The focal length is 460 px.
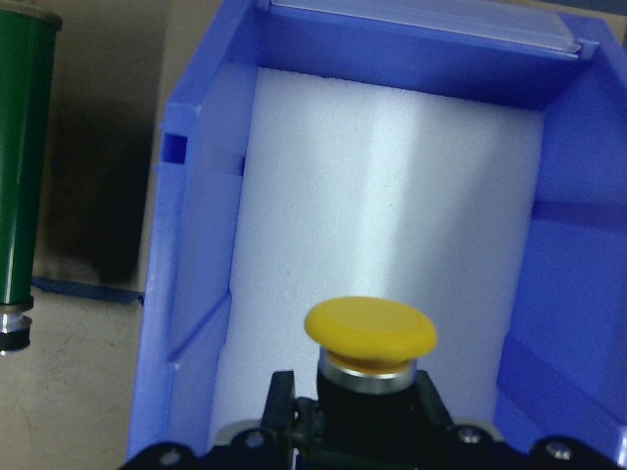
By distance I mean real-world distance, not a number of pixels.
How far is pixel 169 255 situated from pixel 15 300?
13.4 centimetres

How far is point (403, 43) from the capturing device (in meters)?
0.24

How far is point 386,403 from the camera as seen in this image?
133mm

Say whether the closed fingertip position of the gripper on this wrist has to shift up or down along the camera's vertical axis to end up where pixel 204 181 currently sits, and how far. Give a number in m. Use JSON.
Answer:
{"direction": "up", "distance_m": 0.079}

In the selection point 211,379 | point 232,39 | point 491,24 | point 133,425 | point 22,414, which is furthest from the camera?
point 22,414

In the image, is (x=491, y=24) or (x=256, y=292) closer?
(x=491, y=24)

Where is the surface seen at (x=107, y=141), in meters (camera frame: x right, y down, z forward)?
(-0.138, -0.062, 0.301)

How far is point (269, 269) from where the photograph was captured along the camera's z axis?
27.7 centimetres

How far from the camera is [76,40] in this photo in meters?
0.29

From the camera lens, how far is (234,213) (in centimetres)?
26.2

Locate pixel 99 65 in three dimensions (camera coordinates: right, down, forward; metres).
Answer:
(-0.141, -0.111, 0.296)

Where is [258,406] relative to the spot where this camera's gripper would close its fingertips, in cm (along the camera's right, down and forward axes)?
(-4.8, 5.0, 12.4)

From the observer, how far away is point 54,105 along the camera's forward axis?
298mm

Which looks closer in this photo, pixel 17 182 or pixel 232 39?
pixel 232 39

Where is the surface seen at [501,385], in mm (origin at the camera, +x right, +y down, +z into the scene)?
(113, 92, 278)

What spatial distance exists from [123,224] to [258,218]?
3.92 inches

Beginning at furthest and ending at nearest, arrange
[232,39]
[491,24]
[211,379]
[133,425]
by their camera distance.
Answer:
[211,379] → [491,24] → [232,39] → [133,425]

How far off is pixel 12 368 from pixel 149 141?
0.615 ft

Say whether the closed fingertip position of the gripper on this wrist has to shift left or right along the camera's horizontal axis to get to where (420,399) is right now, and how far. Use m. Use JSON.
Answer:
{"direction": "right", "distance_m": 0.019}

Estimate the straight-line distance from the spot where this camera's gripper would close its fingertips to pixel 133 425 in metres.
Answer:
0.08

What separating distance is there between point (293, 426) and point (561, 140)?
0.701ft

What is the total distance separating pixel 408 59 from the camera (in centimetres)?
24.7

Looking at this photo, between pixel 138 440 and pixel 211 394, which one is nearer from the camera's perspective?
pixel 138 440

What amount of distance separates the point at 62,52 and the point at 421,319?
28.8cm

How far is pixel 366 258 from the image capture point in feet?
0.91

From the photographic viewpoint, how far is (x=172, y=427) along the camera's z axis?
0.597 feet

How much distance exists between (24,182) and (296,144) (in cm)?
14.7
